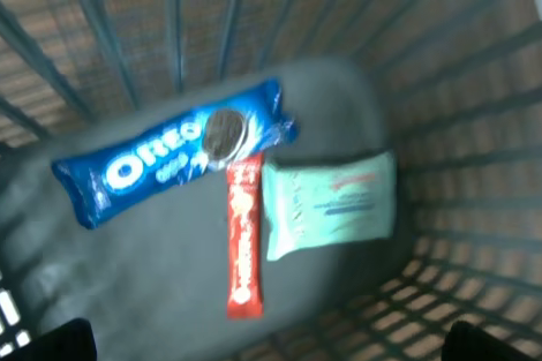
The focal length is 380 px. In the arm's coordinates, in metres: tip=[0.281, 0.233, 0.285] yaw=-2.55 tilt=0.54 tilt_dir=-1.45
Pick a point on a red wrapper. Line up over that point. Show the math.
Red wrapper: at (245, 171)
Where the gripper would land: (191, 251)
Offset right in the image ≈ 0.045 m
Offset up in the image ≈ 0.072 m
Image right, in the arm's axes = (cos(yaw), sin(yaw)) = (cos(-2.55), sin(-2.55)) = (-0.830, -0.558)
Image up, in the arm's axes = (-sin(yaw), cos(yaw)) = (0.558, -0.830)
Move = offset right * image right + offset up * image up = 0.045 * (-0.830, -0.558) + 0.072 * (0.558, -0.830) = (0.003, -0.085) m
Goal = tip + move = (0.281, 0.233) + (0.003, -0.085) = (0.284, 0.148) m
Distance to move = sqrt(0.003^2 + (-0.085)^2) = 0.085 m
Lined up to begin with (within 0.02 m)? 0.085 >= 0.02, so no
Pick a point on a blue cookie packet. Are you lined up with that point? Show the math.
Blue cookie packet: at (230, 128)
Where the gripper would land: (191, 251)
Offset right in the image ≈ 0.028 m
Offset up in the image ≈ 0.106 m
Image right, in the arm's axes = (cos(yaw), sin(yaw)) = (cos(-2.55), sin(-2.55)) = (-0.830, -0.558)
Image up, in the arm's axes = (-sin(yaw), cos(yaw)) = (0.558, -0.830)
Move = offset right * image right + offset up * image up = 0.028 * (-0.830, -0.558) + 0.106 * (0.558, -0.830) = (0.036, -0.104) m
Goal = tip + move = (0.281, 0.233) + (0.036, -0.104) = (0.317, 0.129) m
Distance to move = sqrt(0.036^2 + (-0.104)^2) = 0.110 m
Lined up (within 0.02 m)? 0.110 >= 0.02, so no
